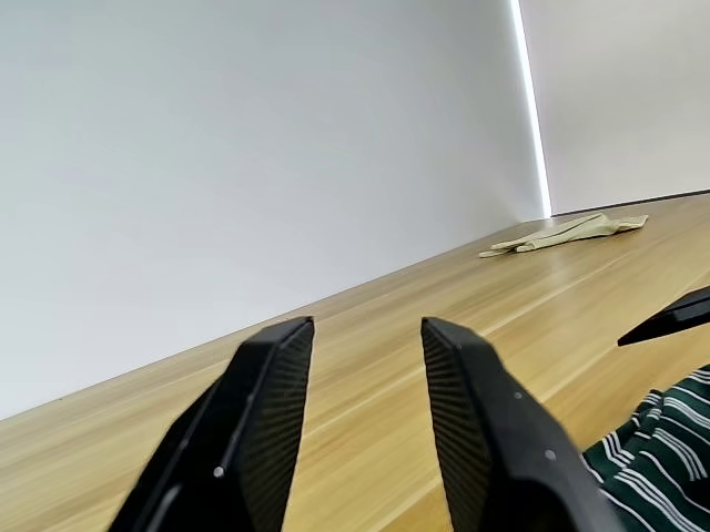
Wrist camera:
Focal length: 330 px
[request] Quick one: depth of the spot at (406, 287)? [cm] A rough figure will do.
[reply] 66 cm
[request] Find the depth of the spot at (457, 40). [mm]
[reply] 861 mm
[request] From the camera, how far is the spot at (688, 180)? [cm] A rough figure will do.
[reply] 80 cm
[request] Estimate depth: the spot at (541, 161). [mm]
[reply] 1041 mm
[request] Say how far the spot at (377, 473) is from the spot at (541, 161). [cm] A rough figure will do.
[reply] 112 cm
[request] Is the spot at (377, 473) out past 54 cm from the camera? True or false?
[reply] False
